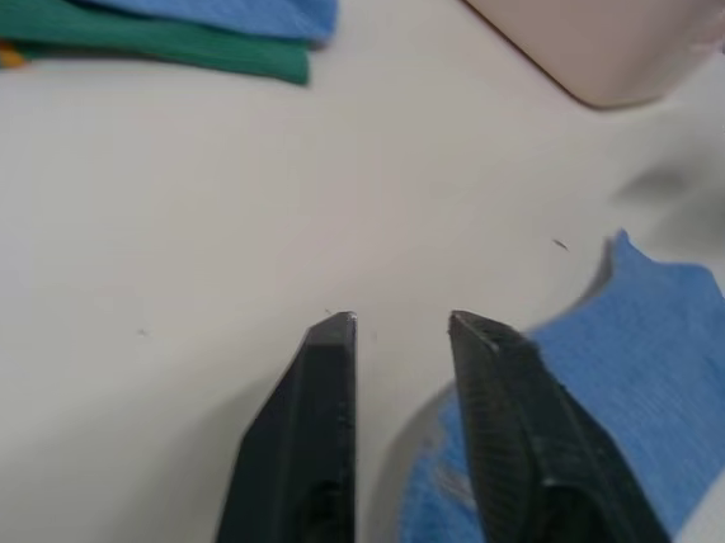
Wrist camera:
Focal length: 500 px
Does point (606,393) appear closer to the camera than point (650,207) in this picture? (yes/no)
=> yes
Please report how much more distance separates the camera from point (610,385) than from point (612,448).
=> 11.5 cm
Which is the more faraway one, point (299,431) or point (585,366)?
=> point (585,366)
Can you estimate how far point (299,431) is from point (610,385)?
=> 15.0 cm
